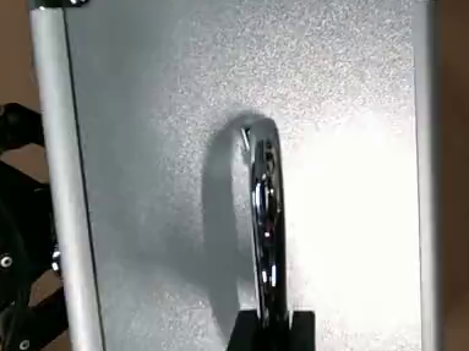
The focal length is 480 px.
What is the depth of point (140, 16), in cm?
15.7
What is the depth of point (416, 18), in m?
0.16
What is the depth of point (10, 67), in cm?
43.4
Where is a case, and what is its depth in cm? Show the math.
Location: (165, 47)
Edge pixels: (50, 172), (435, 161)
Size in the image = √((435 − 50)² + (172 − 161)²) = 385 px
Actual size ≈ 13.8 cm
Depth = focal length × actual size / size in the image = 480 × 13.8 / 385 = 17.2 cm
